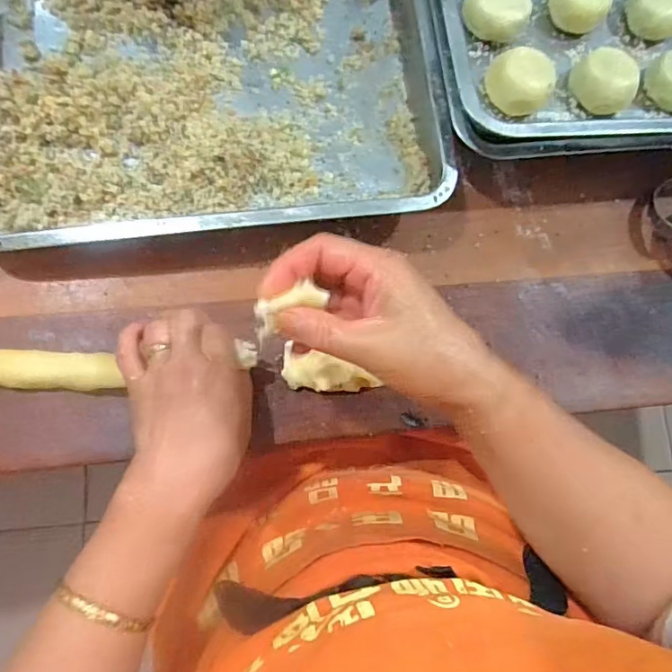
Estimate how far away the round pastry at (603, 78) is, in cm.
44.4
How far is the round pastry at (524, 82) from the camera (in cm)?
43.4
